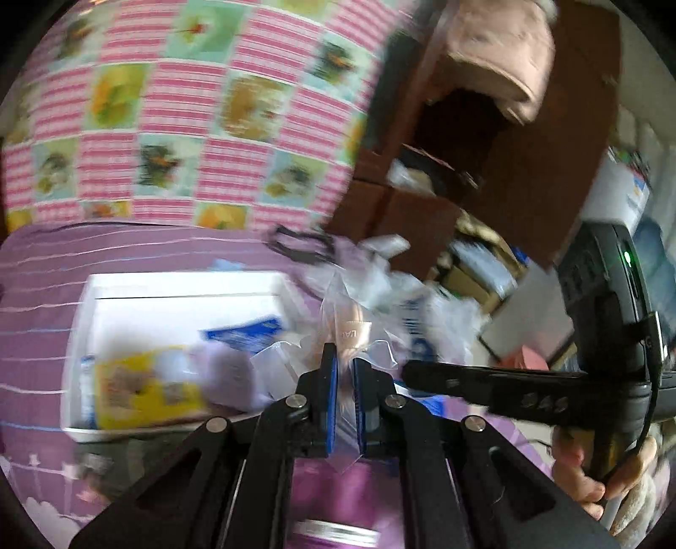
In this picture, how far from the camera is the spot at pixel [195, 407]? (in cm) Reply in plain English.
=> Maybe 15.9 cm.
In this picture, how far from the camera is the spot at pixel [219, 185]? (in cm) Reply in plain English.
=> Maybe 41.0 cm.
In this picture, how far from the camera is the spot at pixel [412, 442]? (in cm) Reply in plain English.
=> Maybe 6.0 cm.
In this picture, how far from the camera is the spot at pixel [548, 254]? (in cm) Reply in plain English.
=> Maybe 56.7 cm.
In this picture, how far from the camera is the spot at pixel [494, 294]? (in cm) Reply in plain English.
=> Maybe 106.4 cm.
In this picture, how far from the camera is the spot at pixel [288, 308]? (in cm) Reply in plain English.
=> Maybe 33.4 cm.
